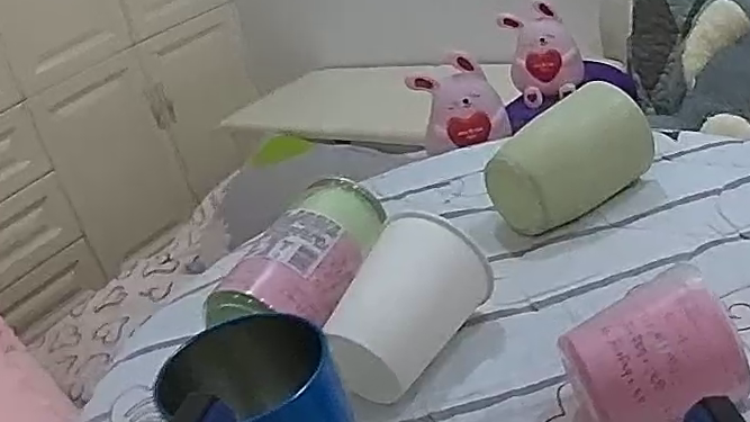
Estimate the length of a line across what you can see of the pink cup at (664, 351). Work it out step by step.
Actual size ≈ 7.1 cm
Opposite edges: (573, 390), (731, 324)
Apparent size = √((731 − 573)² + (390 − 324)²) = 171 px
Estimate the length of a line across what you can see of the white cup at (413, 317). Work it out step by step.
Actual size ≈ 5.9 cm
Opposite edges: (359, 270), (445, 344)
Apparent size = √((445 − 359)² + (344 − 270)²) = 113 px
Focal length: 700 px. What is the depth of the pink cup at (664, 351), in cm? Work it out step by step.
Distance = focal length × actual size ÷ apparent size = 700 × 7.1 ÷ 171 = 29.1 cm
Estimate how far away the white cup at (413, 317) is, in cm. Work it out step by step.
Distance = focal length × actual size ÷ apparent size = 700 × 5.9 ÷ 113 = 36.5 cm
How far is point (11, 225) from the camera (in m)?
1.642
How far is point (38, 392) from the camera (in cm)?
83.6
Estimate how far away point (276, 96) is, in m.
1.882
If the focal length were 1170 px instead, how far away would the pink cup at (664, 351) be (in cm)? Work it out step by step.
Distance = focal length × actual size ÷ apparent size = 1170 × 7.1 ÷ 171 = 48.6 cm
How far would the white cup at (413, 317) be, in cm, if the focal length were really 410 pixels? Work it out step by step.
Distance = focal length × actual size ÷ apparent size = 410 × 5.9 ÷ 113 = 21.4 cm
